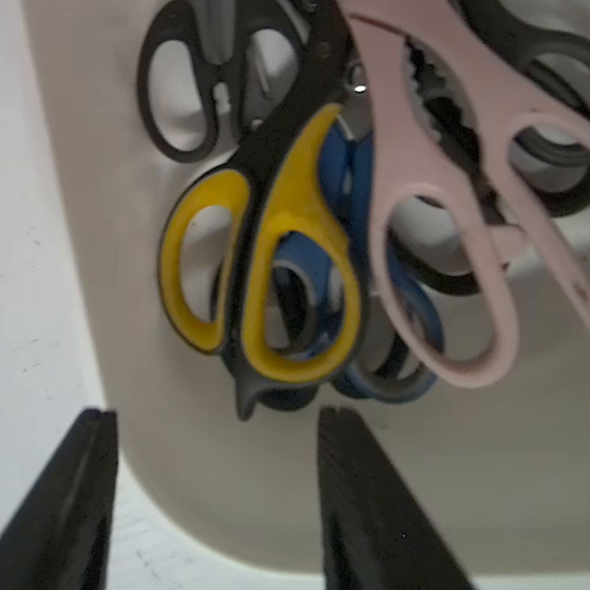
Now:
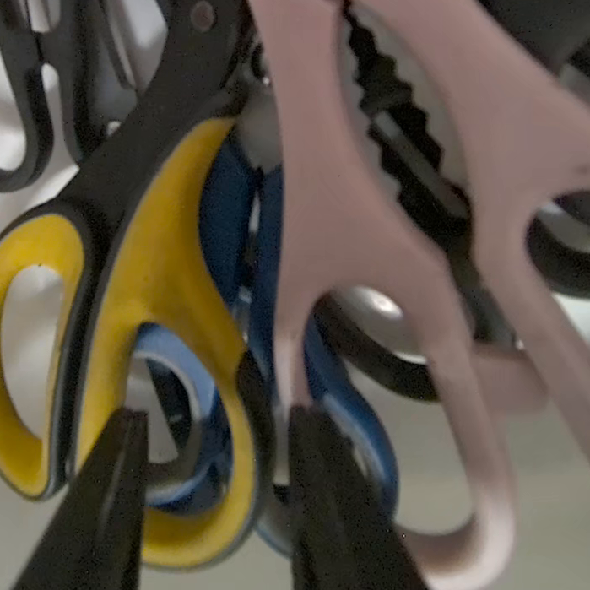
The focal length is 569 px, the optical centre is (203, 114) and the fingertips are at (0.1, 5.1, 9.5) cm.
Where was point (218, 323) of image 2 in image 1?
[340, 220]
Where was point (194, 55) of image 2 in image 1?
[318, 70]
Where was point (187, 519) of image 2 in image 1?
[302, 362]
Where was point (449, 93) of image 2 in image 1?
[463, 79]
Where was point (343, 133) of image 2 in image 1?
[409, 104]
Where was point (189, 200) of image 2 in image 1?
[314, 156]
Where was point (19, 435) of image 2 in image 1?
[194, 320]
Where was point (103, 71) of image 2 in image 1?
[252, 91]
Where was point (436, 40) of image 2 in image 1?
[455, 53]
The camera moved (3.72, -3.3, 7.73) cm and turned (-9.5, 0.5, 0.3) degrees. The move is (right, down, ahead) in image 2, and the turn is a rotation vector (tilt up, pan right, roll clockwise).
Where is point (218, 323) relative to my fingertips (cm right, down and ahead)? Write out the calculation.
In image 1: (340, 220)
Lens distortion: small
Without the rotation = (340, 220) rotated by (9.5, -0.5, -0.3) degrees = (333, 124)
Shift in y = 124 − 323 = -199 px
Pixels from centre = 124 − 114 = 10 px
Depth = (focal length × move down − pixels from centre × move ahead) ÷ shift = (569 × (-3.3) − 10 × 7.73) ÷ (-199) = (-1877.7 − 77.3) ÷ (-199) = -1955 ÷ (-199) = 9.8 cm
Right of the camera ≈ 0.3 cm
Down from the camera ≈ 3.4 cm
From the fingertips = (right, down, depth) − fingertips = (0.3, 3.4, 9.8) − (0.1, 5.1, 9.5) = (0.2, -1.7, 0.3) cm
Between the fingers? maybe
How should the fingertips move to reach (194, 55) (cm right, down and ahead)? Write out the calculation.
In image 1: (318, 70)
Lens distortion: small
Without the rotation = (318, 70) rotated by (9.5, -0.5, -0.3) degrees = (315, -27)
Shift in x = 315 − 194 = 121 px
Pixels from centre = 315 − 203 = 112 px
Depth = (focal length × move right − pixels from centre × move ahead) ÷ shift = (569 × 3.72 − 112 × 7.73) ÷ 121 = (2116.68 − 865.76) ÷ 121 = 1250.92 ÷ 121 = 10.3 cm
Right of the camera = (x − centre x) × depth ÷ focal length = (194 − 203) × 10.3 ÷ 569 = -0.2 cm
Down from the camera = (y − centre y) × depth ÷ focal length = (55 − 114) × 10.3 ÷ 569 = -1.1 cm
From the fingertips = (right, down, depth) − fingertips = (-0.2, -1.1, 10.3) − (0.1, 5.1, 9.5) = (-0.3, -6.2, 0.8) cm
Between the fingers? no
